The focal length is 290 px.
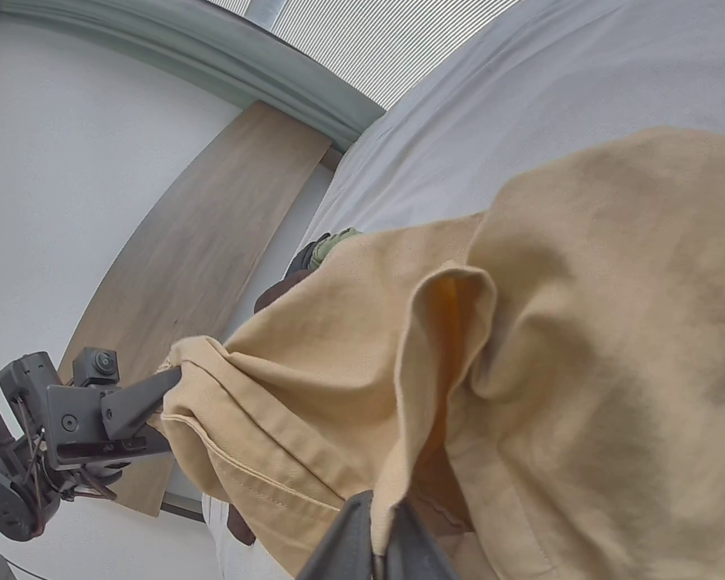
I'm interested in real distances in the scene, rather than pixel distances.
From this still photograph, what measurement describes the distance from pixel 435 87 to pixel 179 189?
2.698 feet

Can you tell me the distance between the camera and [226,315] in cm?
81.4

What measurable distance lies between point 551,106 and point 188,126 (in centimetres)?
129.1

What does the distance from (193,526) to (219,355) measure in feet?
2.877

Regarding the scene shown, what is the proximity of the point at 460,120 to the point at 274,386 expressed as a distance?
423 mm

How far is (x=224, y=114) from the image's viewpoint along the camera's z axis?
1142mm

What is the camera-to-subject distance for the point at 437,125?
0.445 metres

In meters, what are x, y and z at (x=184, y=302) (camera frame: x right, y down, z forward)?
(-0.511, 0.022, 0.767)

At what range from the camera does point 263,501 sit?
9.5 cm

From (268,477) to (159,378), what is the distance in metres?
0.095

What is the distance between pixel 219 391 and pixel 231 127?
1.246m

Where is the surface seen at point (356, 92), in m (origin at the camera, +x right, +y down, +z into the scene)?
(-0.029, -0.794, 1.072)

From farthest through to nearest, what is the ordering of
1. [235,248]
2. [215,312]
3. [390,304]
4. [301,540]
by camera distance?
[235,248] > [215,312] > [390,304] > [301,540]

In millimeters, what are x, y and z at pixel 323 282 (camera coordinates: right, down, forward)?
(-21, -4, 154)

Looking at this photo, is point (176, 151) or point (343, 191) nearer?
point (343, 191)

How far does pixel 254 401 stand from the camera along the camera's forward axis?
118mm

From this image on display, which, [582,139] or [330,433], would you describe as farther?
[582,139]

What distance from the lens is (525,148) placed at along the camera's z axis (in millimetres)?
226

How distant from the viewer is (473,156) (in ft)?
0.970

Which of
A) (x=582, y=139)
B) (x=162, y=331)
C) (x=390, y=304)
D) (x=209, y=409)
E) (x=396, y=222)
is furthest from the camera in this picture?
(x=162, y=331)

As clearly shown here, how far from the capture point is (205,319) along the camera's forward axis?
2.550 feet

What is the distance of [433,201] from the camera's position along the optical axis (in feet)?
1.043
